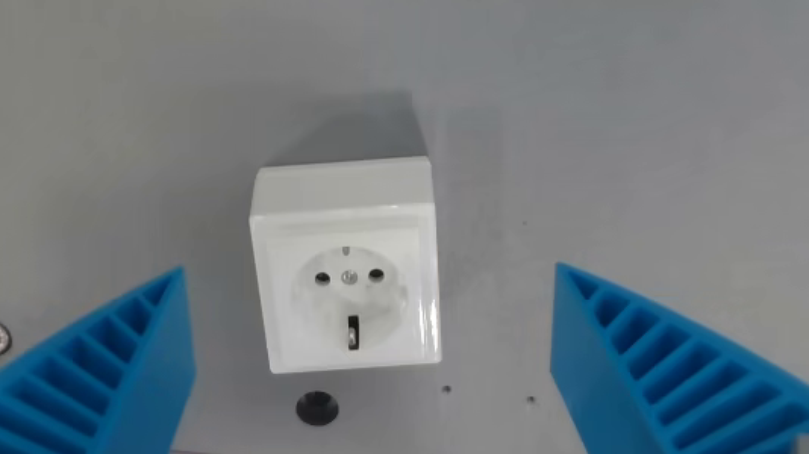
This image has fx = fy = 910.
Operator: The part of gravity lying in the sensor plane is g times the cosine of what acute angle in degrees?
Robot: 66°
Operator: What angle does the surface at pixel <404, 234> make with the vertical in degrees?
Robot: 89°
